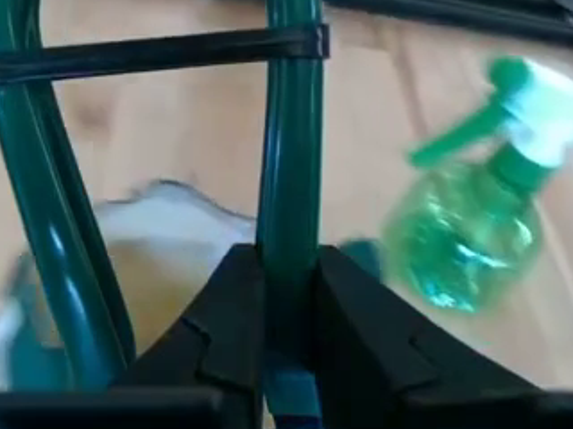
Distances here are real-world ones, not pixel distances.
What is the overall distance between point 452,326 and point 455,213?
0.073 metres

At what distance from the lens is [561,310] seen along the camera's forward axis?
40.3 cm

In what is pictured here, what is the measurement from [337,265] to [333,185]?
32.2cm

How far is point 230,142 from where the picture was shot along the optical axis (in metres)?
0.413

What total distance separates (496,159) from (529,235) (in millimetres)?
60

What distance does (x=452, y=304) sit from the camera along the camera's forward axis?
14.73 inches

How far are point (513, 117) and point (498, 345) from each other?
15.5 cm

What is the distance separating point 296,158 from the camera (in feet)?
0.322

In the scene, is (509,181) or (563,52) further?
(563,52)

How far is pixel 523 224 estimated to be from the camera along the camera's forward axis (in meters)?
0.351

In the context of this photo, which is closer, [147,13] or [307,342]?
[307,342]

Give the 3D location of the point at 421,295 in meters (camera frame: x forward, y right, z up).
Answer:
(0.377, 0.084, -0.050)

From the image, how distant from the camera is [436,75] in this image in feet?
1.740

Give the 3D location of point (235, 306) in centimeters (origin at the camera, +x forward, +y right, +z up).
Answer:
(7.9, -0.7, -1.2)

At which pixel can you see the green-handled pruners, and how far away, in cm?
(290, 142), 9.8 cm

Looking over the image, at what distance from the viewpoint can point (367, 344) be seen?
72mm

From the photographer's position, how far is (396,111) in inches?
19.06

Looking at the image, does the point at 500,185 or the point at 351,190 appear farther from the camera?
the point at 351,190
